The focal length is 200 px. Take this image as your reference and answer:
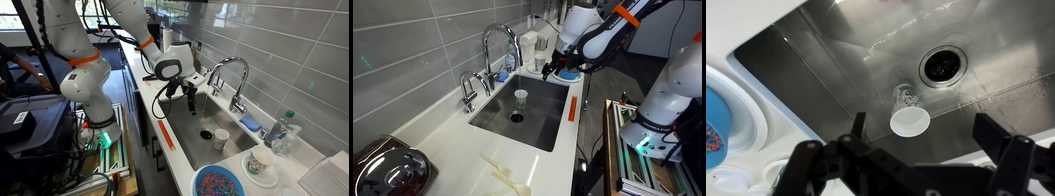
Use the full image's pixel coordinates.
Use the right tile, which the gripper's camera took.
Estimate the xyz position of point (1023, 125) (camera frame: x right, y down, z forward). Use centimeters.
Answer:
(31.7, 5.9, 44.8)

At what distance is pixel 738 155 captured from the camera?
37.6cm

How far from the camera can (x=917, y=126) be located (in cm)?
45.7

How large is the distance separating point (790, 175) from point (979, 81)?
516 millimetres

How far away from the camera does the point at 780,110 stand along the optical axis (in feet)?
1.11

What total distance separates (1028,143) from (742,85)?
1.152 feet

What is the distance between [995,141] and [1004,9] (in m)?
0.39

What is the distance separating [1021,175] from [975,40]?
0.42m

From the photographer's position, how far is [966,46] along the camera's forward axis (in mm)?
452

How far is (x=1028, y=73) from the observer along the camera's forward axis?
496 millimetres

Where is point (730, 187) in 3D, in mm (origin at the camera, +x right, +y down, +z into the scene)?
(-341, 201, 453)

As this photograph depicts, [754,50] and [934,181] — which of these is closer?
[934,181]

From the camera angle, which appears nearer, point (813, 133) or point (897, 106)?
point (813, 133)

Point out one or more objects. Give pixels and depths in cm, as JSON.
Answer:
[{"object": "patterned paper cup", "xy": [910, 111], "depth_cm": 42.5}, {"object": "drain", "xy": [943, 67], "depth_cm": 49.0}]

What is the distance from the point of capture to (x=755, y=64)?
339 millimetres

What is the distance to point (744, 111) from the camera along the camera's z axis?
328 mm

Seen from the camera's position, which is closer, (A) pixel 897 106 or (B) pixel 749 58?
(B) pixel 749 58

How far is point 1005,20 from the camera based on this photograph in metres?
0.42
